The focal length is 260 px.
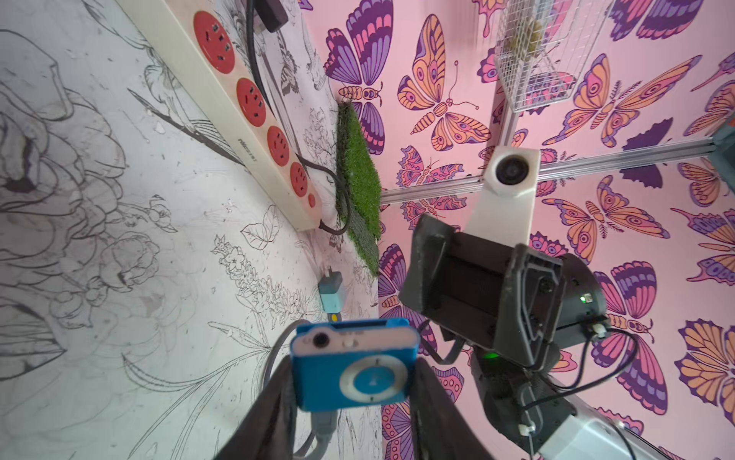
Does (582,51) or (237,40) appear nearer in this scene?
(237,40)

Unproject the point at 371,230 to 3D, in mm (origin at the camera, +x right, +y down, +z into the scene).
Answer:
(41, 13, 690)

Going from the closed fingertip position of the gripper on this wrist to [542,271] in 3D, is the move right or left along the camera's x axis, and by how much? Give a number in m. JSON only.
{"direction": "right", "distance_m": 0.112}

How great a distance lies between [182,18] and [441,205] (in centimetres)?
83.6

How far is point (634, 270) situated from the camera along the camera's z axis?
65.2 centimetres

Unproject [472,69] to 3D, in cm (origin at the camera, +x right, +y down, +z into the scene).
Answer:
(25.8, -32.2, 56.9)

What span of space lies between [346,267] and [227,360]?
0.318 m

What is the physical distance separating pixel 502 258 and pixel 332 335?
0.150 meters

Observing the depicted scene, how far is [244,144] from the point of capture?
9.04 inches

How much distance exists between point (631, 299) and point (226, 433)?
886 mm

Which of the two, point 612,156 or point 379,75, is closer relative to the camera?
point 379,75

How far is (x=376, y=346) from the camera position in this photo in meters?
0.080

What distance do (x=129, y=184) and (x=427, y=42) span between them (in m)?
0.570

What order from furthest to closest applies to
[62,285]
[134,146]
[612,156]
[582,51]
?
[612,156] → [582,51] → [134,146] → [62,285]

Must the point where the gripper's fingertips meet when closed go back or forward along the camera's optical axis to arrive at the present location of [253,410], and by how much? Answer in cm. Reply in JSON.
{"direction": "back", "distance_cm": 2.7}

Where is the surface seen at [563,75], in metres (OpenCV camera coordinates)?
(0.468, -0.315, 0.577)

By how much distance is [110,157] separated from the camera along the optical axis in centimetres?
14.1

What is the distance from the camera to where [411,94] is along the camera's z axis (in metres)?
0.621

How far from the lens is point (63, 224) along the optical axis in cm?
11.9

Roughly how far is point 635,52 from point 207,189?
0.838m

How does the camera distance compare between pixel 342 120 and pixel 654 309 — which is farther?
pixel 654 309

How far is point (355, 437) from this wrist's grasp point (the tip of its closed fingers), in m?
0.450

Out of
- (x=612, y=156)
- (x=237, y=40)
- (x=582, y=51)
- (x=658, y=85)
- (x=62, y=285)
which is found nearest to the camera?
(x=62, y=285)

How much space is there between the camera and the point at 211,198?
0.675ft

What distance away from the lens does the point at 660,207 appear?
2.286ft

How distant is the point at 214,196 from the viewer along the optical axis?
208 mm

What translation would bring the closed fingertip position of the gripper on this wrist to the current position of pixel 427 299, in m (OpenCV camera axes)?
(0.053, 0.000, 0.094)
